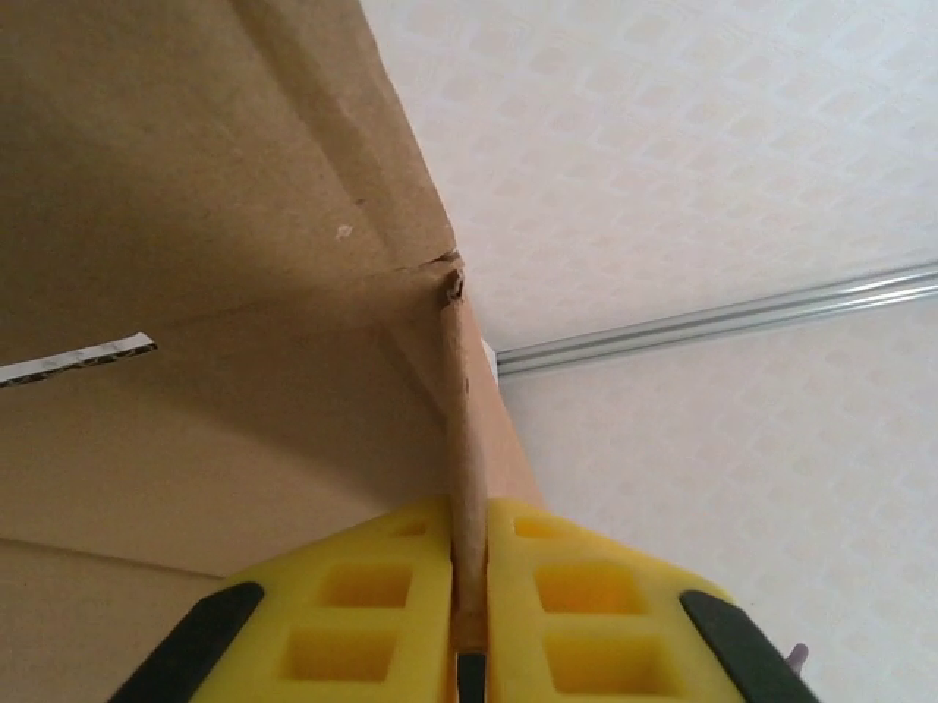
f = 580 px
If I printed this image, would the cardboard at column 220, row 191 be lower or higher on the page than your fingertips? higher
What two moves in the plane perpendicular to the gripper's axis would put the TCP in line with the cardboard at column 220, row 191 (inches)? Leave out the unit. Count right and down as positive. [-1.7, -1.9]
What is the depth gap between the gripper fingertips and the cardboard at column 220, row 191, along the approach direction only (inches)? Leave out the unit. 1.0
